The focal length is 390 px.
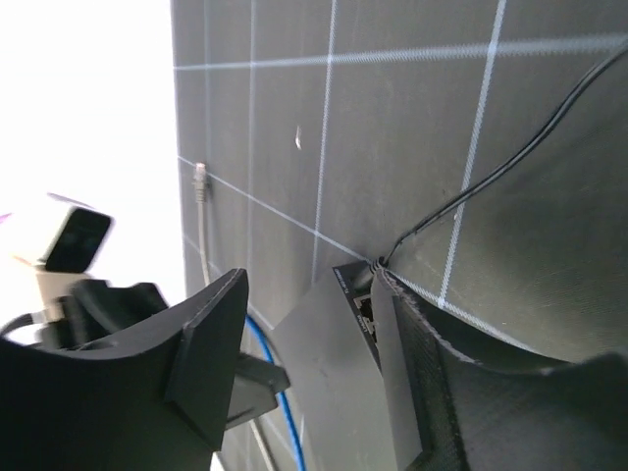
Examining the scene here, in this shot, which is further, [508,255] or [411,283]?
[411,283]

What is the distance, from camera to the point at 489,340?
85 mm

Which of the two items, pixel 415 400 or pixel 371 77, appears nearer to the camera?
pixel 415 400

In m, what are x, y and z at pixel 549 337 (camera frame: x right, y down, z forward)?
(0.086, 0.037, 0.140)

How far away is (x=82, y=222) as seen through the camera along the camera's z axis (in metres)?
0.23

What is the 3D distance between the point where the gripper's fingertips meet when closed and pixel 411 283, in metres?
0.07

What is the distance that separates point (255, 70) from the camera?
0.975 feet

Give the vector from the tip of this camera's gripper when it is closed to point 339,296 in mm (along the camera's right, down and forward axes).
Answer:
(15, 15, 53)

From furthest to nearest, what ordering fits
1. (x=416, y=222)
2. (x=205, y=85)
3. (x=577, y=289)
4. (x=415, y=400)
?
(x=205, y=85)
(x=416, y=222)
(x=577, y=289)
(x=415, y=400)

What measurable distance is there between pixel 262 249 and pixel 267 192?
0.169 feet

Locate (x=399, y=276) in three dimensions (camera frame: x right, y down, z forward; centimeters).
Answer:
(4.4, 2.1, 19.9)

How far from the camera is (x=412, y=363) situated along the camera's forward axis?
8.8 cm

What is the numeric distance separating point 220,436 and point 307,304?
12.5 cm

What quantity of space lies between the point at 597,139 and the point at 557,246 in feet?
0.12

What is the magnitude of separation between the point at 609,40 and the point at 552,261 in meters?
0.07

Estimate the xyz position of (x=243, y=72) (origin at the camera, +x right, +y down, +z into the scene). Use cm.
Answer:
(-5.9, -13.4, 31.5)

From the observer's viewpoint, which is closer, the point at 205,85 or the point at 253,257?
the point at 253,257

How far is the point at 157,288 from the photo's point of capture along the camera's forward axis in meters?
0.27

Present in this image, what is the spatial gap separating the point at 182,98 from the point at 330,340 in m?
0.37

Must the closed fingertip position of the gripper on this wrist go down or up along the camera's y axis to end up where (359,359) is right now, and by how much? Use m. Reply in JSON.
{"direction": "down", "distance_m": 0.045}

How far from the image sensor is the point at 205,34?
14.64 inches

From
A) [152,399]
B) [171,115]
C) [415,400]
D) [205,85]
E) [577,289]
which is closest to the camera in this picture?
[152,399]

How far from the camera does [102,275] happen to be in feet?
1.78

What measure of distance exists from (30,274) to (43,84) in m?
0.34

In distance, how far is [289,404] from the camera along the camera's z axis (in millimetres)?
325

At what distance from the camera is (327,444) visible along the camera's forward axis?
23.3cm

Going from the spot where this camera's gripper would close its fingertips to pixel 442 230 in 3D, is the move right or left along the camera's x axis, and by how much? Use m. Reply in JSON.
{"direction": "right", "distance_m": 0.060}
